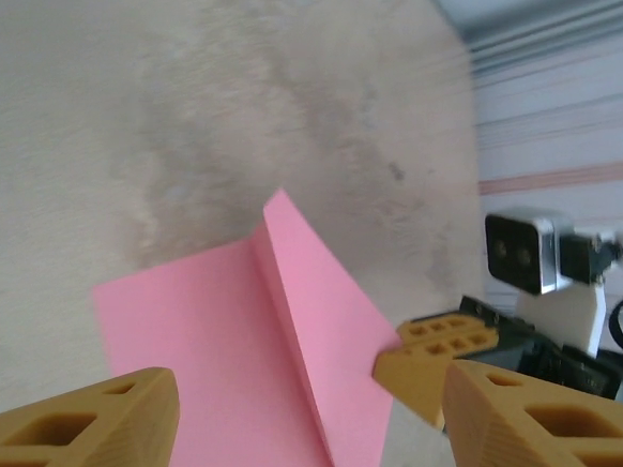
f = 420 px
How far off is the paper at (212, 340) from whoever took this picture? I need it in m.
0.231
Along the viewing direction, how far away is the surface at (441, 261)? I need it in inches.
21.5
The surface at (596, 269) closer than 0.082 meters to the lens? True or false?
false
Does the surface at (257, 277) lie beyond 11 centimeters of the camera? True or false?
true
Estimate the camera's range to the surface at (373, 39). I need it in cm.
43.2
